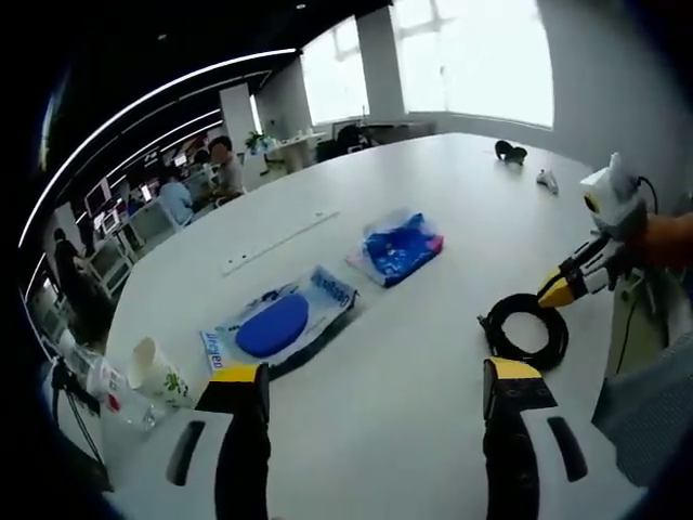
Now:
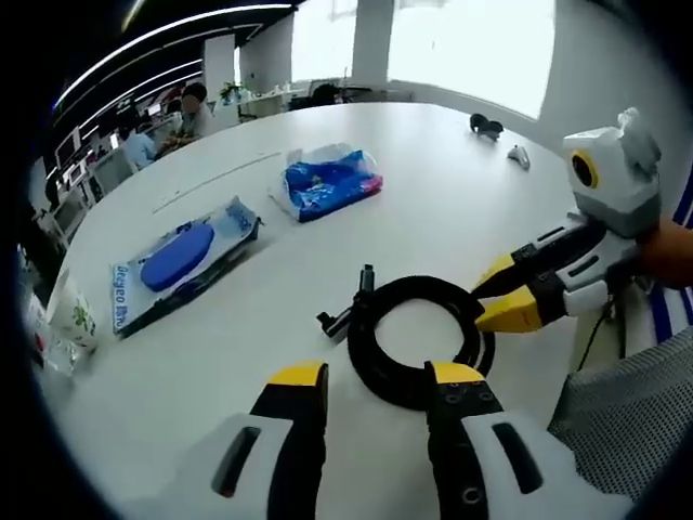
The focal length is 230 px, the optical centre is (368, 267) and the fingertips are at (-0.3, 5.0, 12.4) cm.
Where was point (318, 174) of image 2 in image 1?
[391, 242]
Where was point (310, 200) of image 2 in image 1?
[390, 267]
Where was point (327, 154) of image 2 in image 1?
[393, 221]
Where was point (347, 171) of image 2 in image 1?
[413, 235]
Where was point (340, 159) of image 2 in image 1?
[405, 224]
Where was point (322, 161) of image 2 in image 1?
[391, 229]
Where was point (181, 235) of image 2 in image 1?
[271, 305]
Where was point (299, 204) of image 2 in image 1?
[383, 271]
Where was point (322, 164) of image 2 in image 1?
[391, 231]
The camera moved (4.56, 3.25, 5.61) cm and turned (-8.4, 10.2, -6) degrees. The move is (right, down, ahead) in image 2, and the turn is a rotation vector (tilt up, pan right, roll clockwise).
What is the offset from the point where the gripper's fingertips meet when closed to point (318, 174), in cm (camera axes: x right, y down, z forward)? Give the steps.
In image 1: (391, 242)
Lens distortion: too large to triangulate
Estimated depth ≈ 27.7 cm
Right of the camera ≈ -6.5 cm
Down from the camera ≈ -12.0 cm
Offset = (right, down, depth) - fingertips = (-6.5, -12.0, 27.7) - (-0.3, 5.0, 12.4) = (-6.2, -17.0, 15.3) cm
Is that point where the fingertips would close? no
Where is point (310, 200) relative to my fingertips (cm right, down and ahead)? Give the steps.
In image 1: (390, 267)
Lens distortion: too large to triangulate
Estimated depth ≈ 25.8 cm
Right of the camera ≈ -6.9 cm
Down from the camera ≈ -7.9 cm
Offset = (right, down, depth) - fingertips = (-6.9, -7.9, 25.8) - (-0.3, 5.0, 12.4) = (-6.6, -12.9, 13.4) cm
Is that point where the fingertips would close? no
